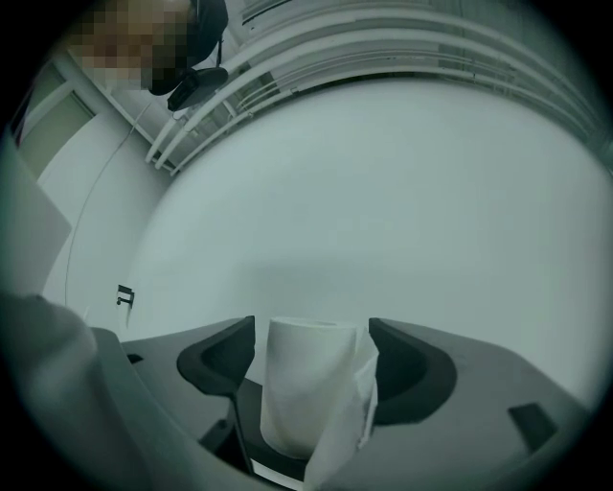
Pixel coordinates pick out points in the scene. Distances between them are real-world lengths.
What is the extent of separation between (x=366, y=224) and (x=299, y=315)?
158mm

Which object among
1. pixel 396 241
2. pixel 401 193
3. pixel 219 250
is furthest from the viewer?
pixel 219 250

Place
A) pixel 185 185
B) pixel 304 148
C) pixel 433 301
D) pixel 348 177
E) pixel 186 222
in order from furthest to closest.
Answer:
pixel 185 185 > pixel 186 222 > pixel 304 148 > pixel 348 177 > pixel 433 301

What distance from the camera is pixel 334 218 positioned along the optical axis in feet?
0.752

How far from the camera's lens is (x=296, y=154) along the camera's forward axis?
378 millimetres

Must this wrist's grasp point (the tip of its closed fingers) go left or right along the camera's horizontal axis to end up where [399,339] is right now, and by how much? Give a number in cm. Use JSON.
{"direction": "right", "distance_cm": 5.1}

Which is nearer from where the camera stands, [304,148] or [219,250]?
[219,250]

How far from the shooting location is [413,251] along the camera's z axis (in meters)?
0.162

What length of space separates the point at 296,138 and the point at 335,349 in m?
0.572

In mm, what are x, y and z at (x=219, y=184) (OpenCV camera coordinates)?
(-353, -244, 509)

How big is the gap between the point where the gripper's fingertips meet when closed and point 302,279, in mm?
95

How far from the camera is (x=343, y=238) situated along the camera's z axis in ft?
0.679

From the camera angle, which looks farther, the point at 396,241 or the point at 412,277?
the point at 396,241

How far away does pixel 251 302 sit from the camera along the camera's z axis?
0.213m

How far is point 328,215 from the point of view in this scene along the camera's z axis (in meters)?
0.236

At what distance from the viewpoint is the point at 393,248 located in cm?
17.4

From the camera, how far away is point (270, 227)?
0.273 meters

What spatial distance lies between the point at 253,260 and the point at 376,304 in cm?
20.8

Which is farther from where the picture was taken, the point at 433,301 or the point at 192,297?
the point at 192,297

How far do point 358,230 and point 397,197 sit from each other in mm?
89

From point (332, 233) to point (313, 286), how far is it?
0.083 meters

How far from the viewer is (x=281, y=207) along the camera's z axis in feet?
0.950

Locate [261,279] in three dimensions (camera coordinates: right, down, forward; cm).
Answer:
(-7.4, 5.6, 22.6)

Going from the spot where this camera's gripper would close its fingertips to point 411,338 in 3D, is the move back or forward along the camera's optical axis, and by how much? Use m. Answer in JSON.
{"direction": "back", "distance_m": 0.056}

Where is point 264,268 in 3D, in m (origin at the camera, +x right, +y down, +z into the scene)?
(-0.070, 0.040, 0.233)

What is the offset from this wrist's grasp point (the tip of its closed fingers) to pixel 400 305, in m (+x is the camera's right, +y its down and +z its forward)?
(0.114, 0.016, 0.035)

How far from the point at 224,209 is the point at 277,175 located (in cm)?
18.5
